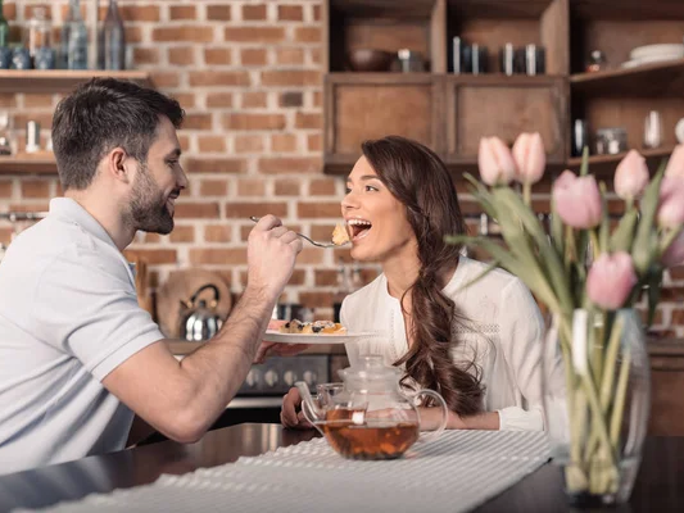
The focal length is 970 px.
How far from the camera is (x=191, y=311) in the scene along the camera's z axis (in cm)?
355

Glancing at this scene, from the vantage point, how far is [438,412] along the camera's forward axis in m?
1.73

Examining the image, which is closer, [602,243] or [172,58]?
[602,243]

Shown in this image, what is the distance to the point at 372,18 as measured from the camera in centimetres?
385

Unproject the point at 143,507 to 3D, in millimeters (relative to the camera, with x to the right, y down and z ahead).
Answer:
(-210, 265, 1029)

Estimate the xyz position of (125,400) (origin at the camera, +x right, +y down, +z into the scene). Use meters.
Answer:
(-0.33, 0.22, 1.47)

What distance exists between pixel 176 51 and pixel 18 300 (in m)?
2.42

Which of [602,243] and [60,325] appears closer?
[602,243]

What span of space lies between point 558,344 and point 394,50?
2955 mm

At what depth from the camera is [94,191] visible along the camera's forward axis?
6.10 ft

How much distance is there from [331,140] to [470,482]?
2490 millimetres

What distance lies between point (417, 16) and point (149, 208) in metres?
2.19

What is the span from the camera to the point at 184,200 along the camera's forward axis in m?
3.81

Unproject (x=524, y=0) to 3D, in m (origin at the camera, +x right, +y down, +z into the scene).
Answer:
(0.69, -0.97, 3.69)

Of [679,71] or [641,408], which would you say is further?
[679,71]

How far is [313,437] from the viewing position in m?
1.61

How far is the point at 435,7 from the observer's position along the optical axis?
3706mm

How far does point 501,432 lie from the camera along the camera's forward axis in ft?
5.38

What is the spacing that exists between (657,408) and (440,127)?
4.09 feet

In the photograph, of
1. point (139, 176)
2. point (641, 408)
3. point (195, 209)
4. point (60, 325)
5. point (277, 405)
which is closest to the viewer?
point (641, 408)

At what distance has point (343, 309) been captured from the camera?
2465 millimetres

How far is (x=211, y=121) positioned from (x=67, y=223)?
7.30 feet

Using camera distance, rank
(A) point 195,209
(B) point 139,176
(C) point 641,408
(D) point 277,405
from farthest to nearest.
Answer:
(A) point 195,209
(D) point 277,405
(B) point 139,176
(C) point 641,408
